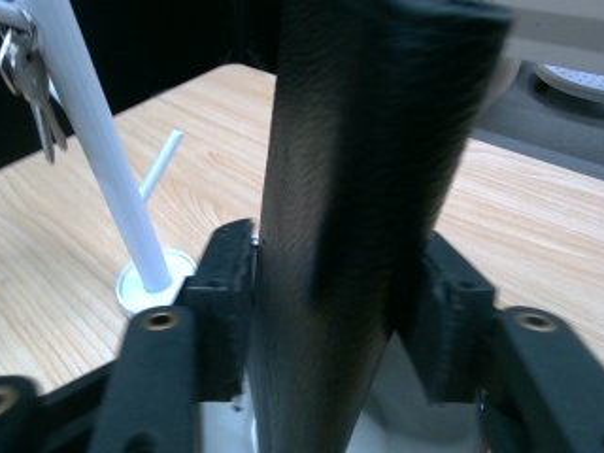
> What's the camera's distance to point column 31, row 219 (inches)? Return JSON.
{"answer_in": 14.2}
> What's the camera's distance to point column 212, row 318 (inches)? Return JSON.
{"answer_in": 3.0}
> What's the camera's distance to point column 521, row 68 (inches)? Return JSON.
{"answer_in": 71.3}
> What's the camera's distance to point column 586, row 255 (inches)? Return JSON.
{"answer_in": 12.2}
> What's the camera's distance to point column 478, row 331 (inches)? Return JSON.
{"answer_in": 2.9}
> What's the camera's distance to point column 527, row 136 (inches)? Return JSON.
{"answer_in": 56.6}
